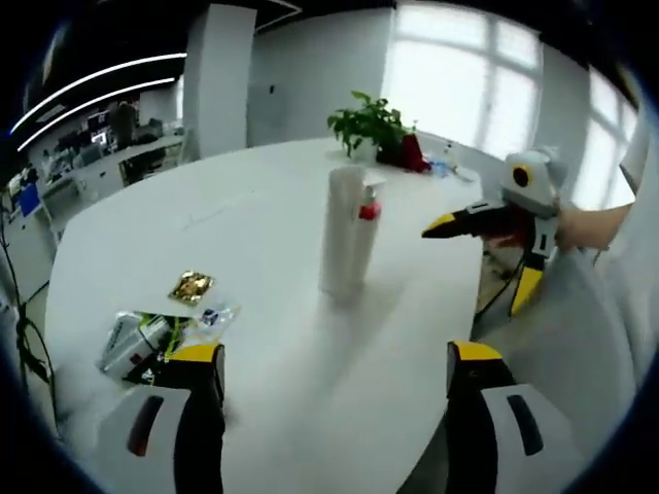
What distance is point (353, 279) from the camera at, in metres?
about 0.320 m

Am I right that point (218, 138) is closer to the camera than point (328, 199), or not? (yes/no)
no

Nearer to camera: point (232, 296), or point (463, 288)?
point (232, 296)

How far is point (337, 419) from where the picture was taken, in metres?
about 0.173 m

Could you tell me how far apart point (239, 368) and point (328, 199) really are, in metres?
about 0.210 m

